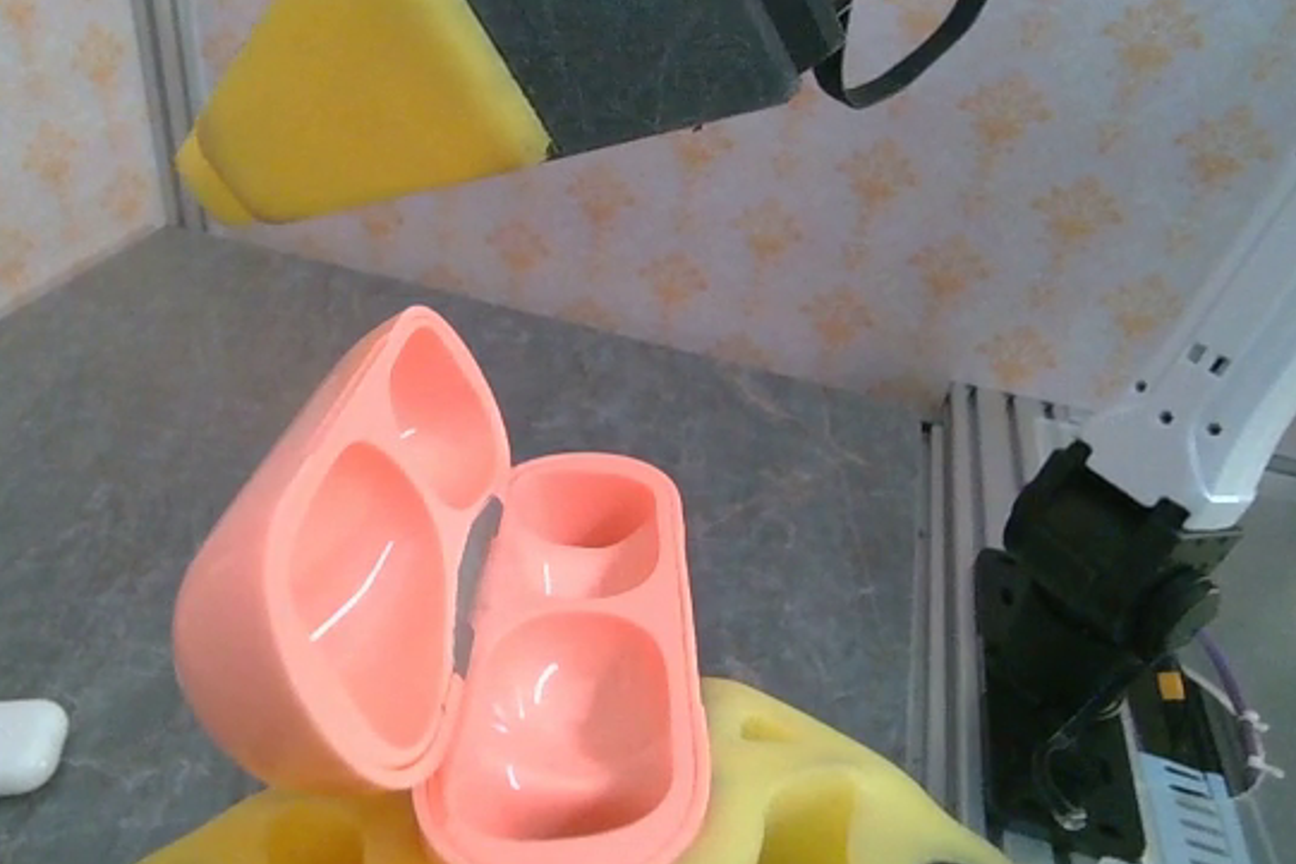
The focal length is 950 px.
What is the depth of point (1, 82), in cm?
70.6
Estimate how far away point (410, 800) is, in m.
0.071
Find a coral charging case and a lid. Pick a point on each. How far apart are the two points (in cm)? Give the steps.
Coral charging case: at (554, 764), depth ≈ 7.2 cm
Lid: at (326, 604), depth ≈ 6.8 cm
Difference across the image ≈ 2.1 cm
Depth difference = 7.2 − 6.8 = 0.4 cm
Total distance = √(difference across the image² + depth difference²) = √(2.1² + 0.4²) = 2.1 cm
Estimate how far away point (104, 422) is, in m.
0.642
